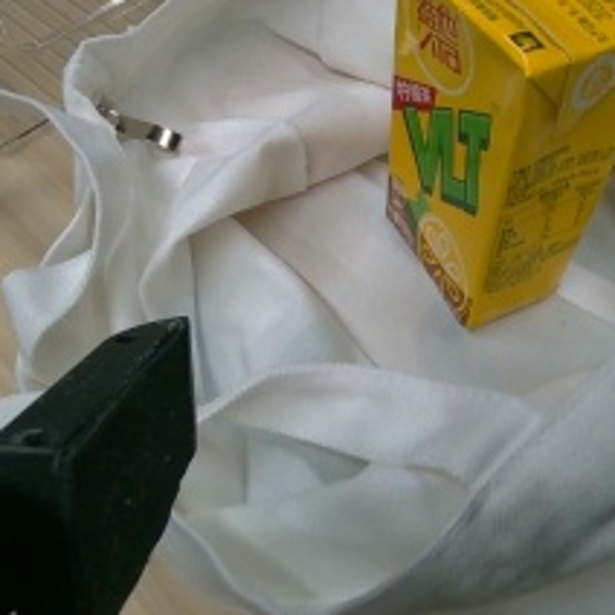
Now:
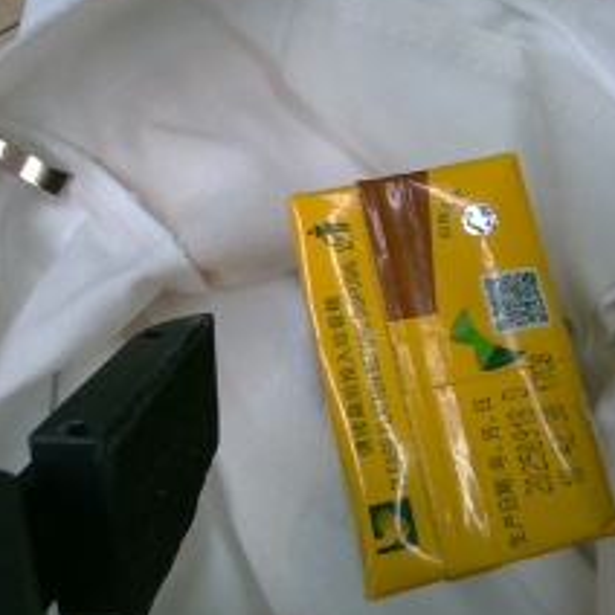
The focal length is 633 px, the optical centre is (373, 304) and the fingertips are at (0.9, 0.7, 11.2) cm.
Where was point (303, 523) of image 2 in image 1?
[424, 341]
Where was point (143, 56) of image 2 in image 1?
[215, 63]
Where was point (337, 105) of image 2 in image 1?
[367, 56]
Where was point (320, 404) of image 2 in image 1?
[408, 252]
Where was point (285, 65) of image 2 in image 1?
[321, 47]
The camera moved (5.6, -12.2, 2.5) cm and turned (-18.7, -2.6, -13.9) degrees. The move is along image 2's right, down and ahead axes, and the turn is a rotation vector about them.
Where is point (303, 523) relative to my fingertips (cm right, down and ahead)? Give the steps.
Match in image 1: (424, 341)
Lens distortion: small
Without the rotation = (424, 341) rotated by (18.7, 2.6, 13.9) degrees = (470, 147)
Shift in y = 147 - 523 = -376 px
Pixels from centre = 147 - 304 = -157 px
Depth = (focal length × move down - pixels from centre × move ahead) / shift = (633 × (-12.2) - (-157) × 2.5) / (-376) = (-7722.6 - (-392.5)) / (-376) = -7330.1 / (-376) = 19.5 cm
Right of the camera = (x - centre x) × depth / focal length = (303 - 373) × 19.5 / 633 = -2.2 cm
Down from the camera = (y - centre y) × depth / focal length = (523 - 304) × 19.5 / 633 = 6.7 cm
Offset = (right, down, depth) - fingertips = (-2.2, 6.7, 19.5) - (0.9, 0.7, 11.2) = (-3.1, 6.0, 8.3) cm
Is that point where the fingertips would close? no
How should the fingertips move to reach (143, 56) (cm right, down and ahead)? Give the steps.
Match in image 1: (215, 63)
Lens distortion: small
Without the rotation = (215, 63) rotated by (18.7, 2.6, 13.9) degrees = (318, -250)
Shift in y = -250 - 56 = -306 px
Pixels from centre = -250 - 304 = -554 px
Depth = (focal length × move down - pixels from centre × move ahead) / shift = (633 × (-12.2) - (-554) × 2.5) / (-306) = (-7722.6 - (-1385)) / (-306) = -6337.6 / (-306) = 20.7 cm
Right of the camera = (x - centre x) × depth / focal length = (143 - 373) × 20.7 / 633 = -7.5 cm
Down from the camera = (y - centre y) × depth / focal length = (56 - 304) × 20.7 / 633 = -8.1 cm
Offset = (right, down, depth) - fingertips = (-7.5, -8.1, 20.7) - (0.9, 0.7, 11.2) = (-8.4, -8.8, 9.5) cm
Is that point where the fingertips would close? no
